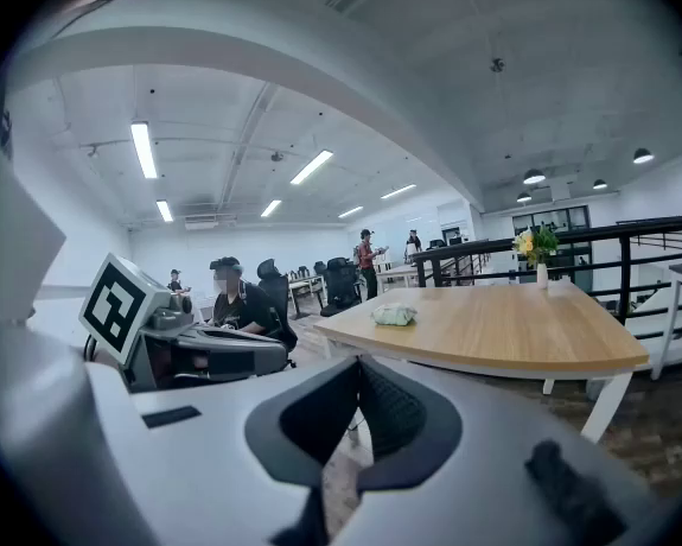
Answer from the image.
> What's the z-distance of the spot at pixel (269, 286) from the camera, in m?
1.669 meters or so.
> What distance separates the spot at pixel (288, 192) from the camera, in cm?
The spot at pixel (288, 192) sits about 524.5 centimeters away.
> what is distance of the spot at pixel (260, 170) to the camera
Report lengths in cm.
384.0 centimeters, roughly.
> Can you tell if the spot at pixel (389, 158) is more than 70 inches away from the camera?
Yes
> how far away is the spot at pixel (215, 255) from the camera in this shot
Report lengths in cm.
That's 491.8 centimeters.
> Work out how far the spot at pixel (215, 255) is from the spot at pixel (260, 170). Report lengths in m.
Around 2.886 meters.
